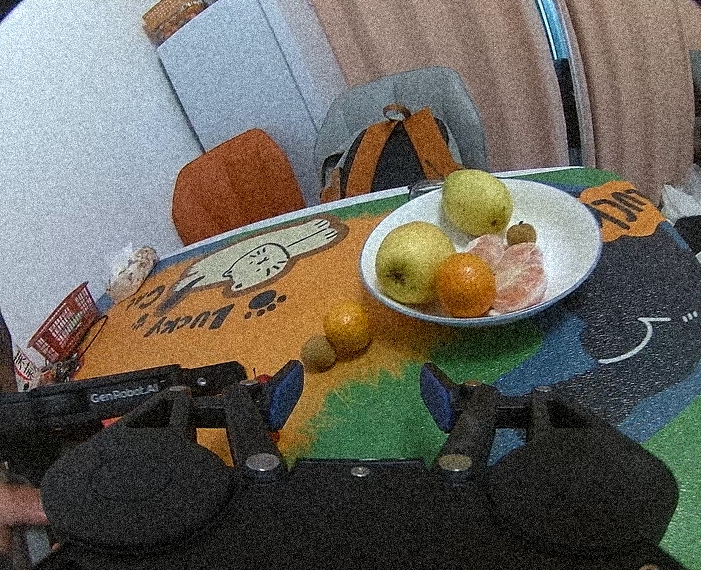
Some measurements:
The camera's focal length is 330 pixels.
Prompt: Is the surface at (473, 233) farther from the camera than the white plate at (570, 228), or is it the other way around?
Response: the surface at (473, 233)

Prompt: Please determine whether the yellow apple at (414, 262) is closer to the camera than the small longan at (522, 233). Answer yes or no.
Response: yes

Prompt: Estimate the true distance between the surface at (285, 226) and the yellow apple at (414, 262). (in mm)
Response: 360 mm

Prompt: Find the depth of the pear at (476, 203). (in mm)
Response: 268 mm

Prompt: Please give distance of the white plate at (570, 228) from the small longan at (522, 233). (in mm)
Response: 46 mm

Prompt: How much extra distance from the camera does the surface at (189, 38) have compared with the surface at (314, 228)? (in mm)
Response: 343 mm

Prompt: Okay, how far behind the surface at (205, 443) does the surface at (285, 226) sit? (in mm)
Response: 319 mm

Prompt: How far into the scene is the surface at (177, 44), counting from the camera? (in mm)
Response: 829 mm

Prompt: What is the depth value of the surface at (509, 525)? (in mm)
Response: 38 mm

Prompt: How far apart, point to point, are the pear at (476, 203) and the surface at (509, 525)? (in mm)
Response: 268 mm

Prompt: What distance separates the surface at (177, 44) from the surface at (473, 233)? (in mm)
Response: 1309 mm

